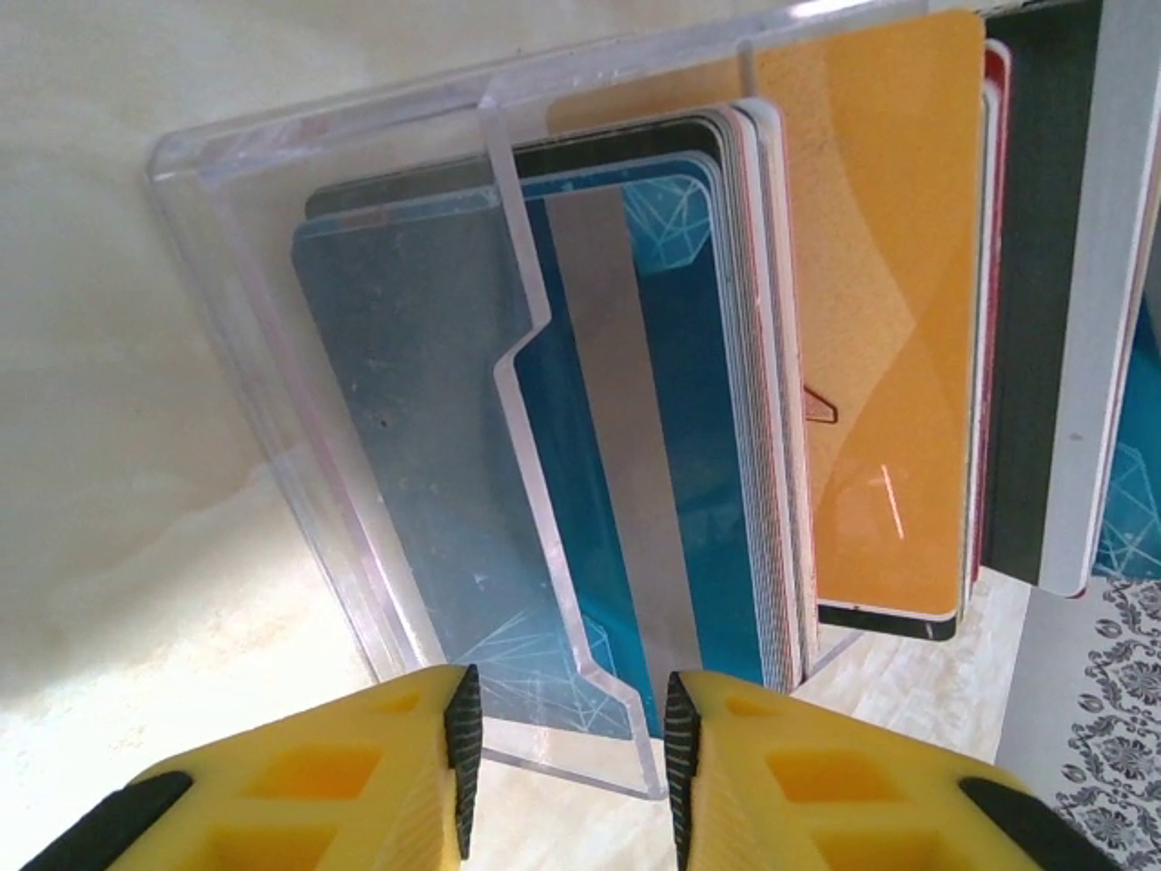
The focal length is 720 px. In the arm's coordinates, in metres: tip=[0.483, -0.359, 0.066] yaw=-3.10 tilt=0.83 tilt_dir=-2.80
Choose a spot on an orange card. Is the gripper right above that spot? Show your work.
Orange card: pixel (889, 309)
Where the gripper would land: (452, 632)
Gap right in the image: about 0.036 m
Gap up in the image: about 0.051 m
Image right, in the arm's axes = (cos(yaw), sin(yaw)) = (cos(-3.10), sin(-3.10)) = (-0.999, -0.042)
Image up, in the arm's axes = (-sin(yaw), cos(yaw)) = (0.042, -0.999)
Move = gap right * image right + gap up * image up = 0.036 * (-0.999, -0.042) + 0.051 * (0.042, -0.999) = (-0.034, -0.052) m
New position = tip + move = (0.483, -0.359) + (-0.034, -0.052) = (0.449, -0.411) m
Distance to move = sqrt((-0.034)^2 + (-0.052)^2) = 0.062 m
Lined up (within 0.02 m)? 0.062 >= 0.02, so no
